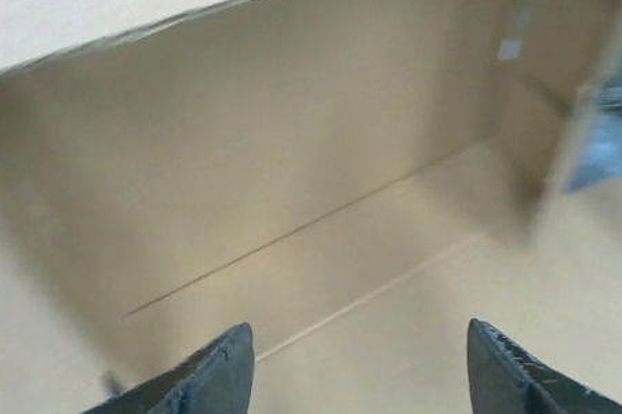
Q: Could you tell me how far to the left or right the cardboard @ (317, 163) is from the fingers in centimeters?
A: left 2.2 centimetres
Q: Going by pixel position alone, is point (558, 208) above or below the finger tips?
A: above
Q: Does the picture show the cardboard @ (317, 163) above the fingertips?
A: yes
